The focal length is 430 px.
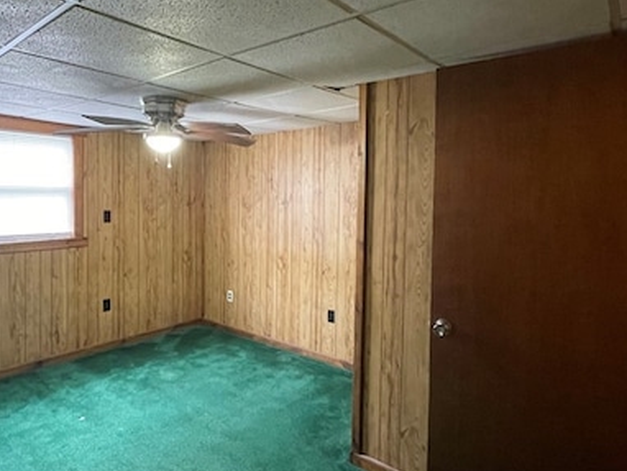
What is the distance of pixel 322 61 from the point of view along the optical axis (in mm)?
1943

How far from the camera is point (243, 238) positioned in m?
4.66

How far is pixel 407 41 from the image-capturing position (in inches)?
67.0

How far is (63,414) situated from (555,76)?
11.2ft

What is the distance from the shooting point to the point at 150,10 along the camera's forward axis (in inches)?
52.4

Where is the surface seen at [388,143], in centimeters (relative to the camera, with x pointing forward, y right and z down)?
(240, 40, -52)

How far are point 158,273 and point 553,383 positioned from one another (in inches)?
148

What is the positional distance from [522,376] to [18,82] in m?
2.84

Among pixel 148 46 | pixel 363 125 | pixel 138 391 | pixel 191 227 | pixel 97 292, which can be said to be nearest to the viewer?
pixel 148 46

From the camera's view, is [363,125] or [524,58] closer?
[524,58]

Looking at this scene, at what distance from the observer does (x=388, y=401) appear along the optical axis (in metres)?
2.50

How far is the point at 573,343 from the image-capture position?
176 centimetres

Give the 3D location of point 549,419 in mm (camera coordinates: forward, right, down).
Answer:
(1836, 906, 709)

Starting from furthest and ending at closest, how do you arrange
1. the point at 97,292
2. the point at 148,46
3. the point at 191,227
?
the point at 191,227, the point at 97,292, the point at 148,46

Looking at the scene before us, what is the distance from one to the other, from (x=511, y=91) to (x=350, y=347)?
2700mm

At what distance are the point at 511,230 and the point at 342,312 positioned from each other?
2.35 meters

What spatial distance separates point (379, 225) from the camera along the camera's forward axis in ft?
8.08

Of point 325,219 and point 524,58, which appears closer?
point 524,58

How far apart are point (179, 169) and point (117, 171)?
2.44 feet

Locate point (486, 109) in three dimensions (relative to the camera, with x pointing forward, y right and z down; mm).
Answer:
(1863, 719, -542)

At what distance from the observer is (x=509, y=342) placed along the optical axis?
74.2 inches

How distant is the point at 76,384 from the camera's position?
3.33 meters

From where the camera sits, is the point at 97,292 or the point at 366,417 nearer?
the point at 366,417
